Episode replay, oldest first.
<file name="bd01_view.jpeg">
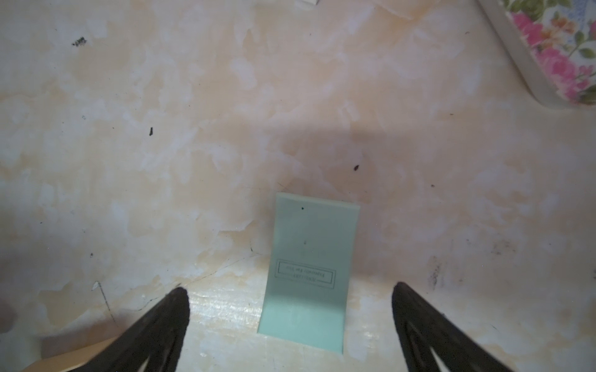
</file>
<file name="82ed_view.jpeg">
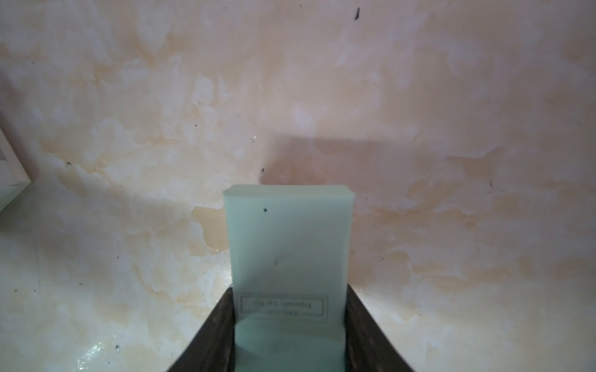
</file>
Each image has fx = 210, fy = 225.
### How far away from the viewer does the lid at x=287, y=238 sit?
It's about 3.1 inches away.

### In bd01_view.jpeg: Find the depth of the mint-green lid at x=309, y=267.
Approximately 4.9 inches.

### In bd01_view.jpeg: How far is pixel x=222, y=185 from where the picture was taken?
About 6.0 inches from the camera.

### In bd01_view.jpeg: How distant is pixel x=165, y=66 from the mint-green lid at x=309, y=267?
6.9 inches or so.

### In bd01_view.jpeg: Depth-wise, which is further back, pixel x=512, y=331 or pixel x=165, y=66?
Pixel x=165, y=66, I'd say.

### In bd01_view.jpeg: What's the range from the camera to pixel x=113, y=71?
Around 6.6 inches.

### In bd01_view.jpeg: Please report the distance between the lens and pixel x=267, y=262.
Roughly 5.7 inches from the viewpoint.

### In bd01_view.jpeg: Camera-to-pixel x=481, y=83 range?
It's 5.4 inches away.

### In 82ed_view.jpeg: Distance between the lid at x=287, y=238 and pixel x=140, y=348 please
Best guess: 6.0 inches.

